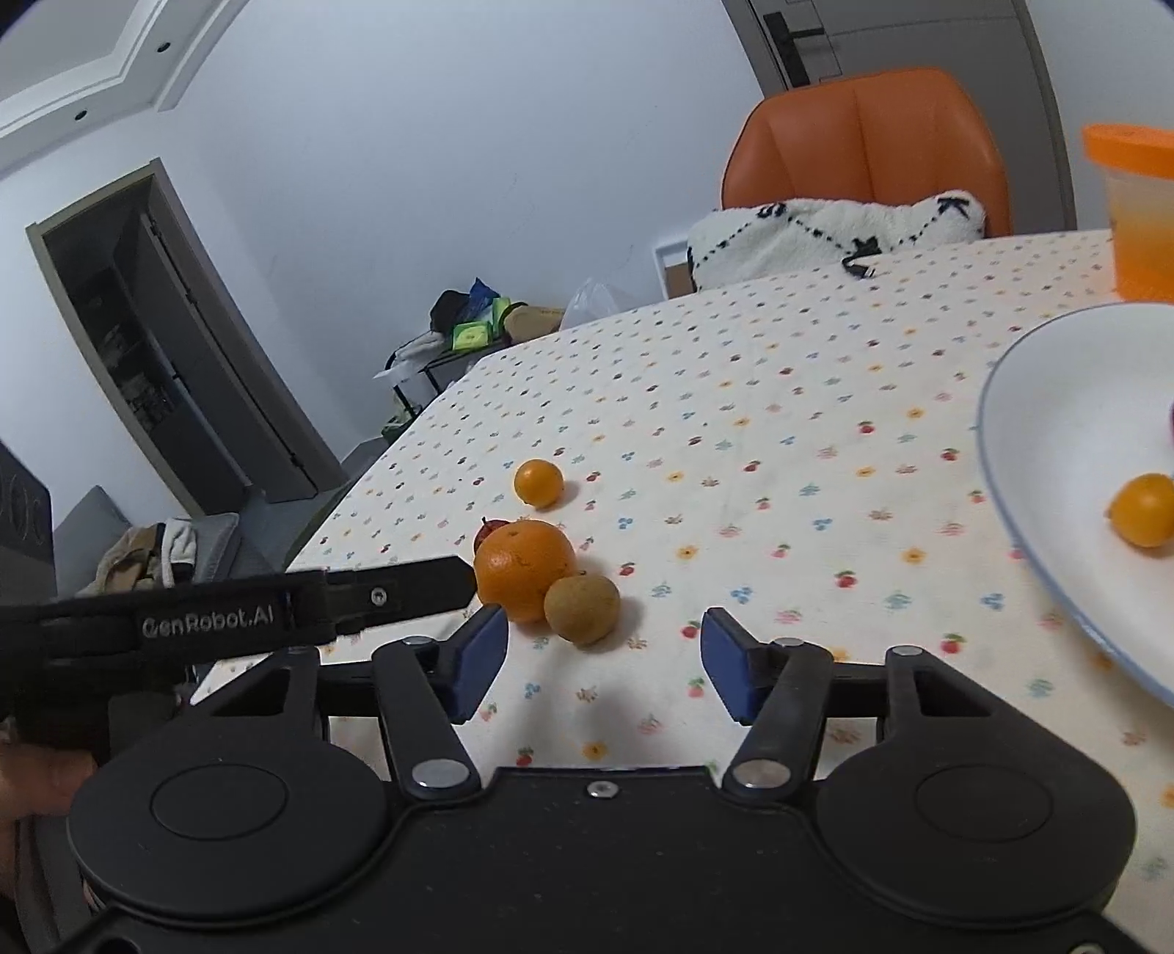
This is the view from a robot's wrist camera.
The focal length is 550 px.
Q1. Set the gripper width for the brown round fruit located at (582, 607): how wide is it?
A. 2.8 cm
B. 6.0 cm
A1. A.

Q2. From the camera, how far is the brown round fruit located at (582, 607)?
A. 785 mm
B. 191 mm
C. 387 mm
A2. B.

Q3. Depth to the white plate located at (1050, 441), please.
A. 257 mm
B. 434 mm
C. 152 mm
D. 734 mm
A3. C.

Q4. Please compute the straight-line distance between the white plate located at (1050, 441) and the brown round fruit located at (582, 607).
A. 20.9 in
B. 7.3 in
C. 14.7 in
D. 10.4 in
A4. B.

